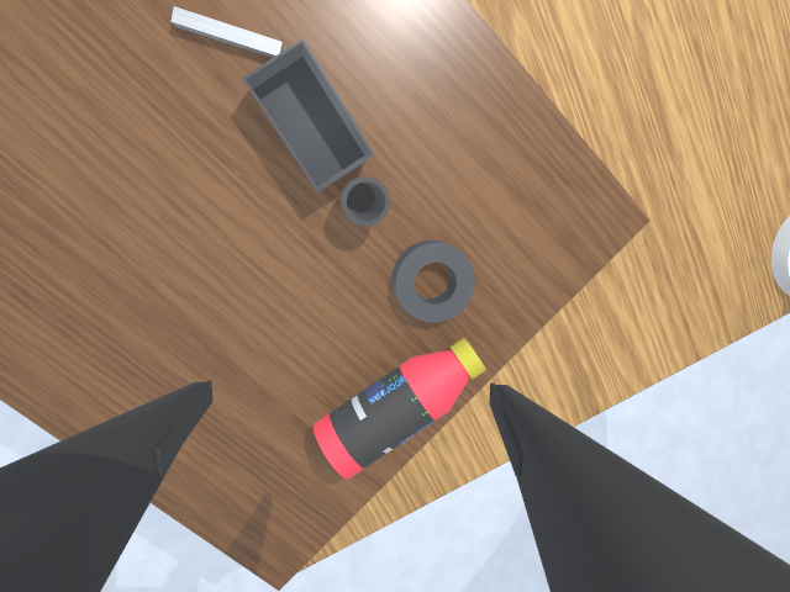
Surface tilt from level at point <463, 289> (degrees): 1 degree
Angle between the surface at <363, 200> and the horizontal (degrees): 0 degrees
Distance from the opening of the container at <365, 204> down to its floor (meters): 0.04 m
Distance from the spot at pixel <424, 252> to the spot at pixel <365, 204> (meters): 0.06 m
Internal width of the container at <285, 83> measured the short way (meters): 0.04 m
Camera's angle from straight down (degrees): 16 degrees
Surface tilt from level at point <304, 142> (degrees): 0 degrees
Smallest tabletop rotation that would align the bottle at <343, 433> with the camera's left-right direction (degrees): 33 degrees
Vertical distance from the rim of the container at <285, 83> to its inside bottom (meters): 0.04 m
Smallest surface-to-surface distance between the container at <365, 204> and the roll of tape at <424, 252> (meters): 0.04 m
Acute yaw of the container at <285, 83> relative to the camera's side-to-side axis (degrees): 58 degrees
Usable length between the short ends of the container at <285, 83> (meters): 0.08 m
